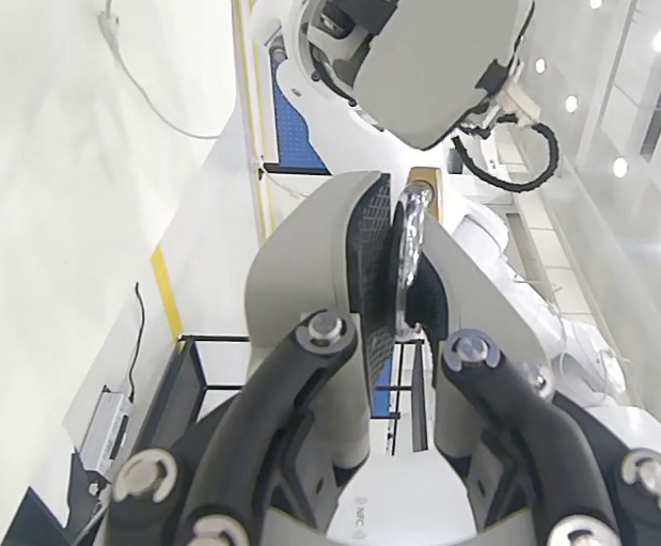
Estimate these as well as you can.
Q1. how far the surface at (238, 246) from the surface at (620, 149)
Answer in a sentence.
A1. From the surface at (238, 246) to the surface at (620, 149) it is 6.78 metres.

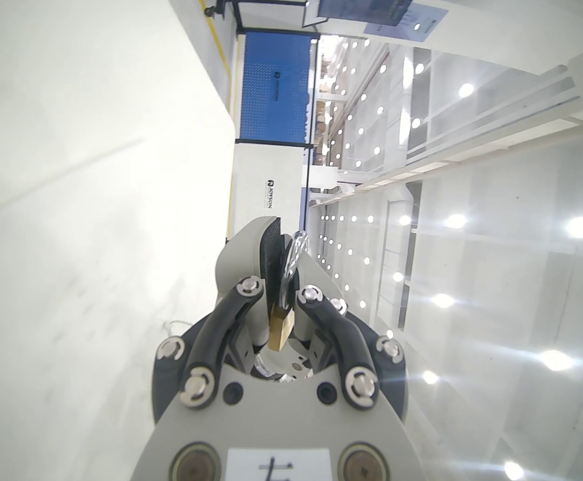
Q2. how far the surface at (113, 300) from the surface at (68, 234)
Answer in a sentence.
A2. From the surface at (113, 300) to the surface at (68, 234) it is 0.08 metres.

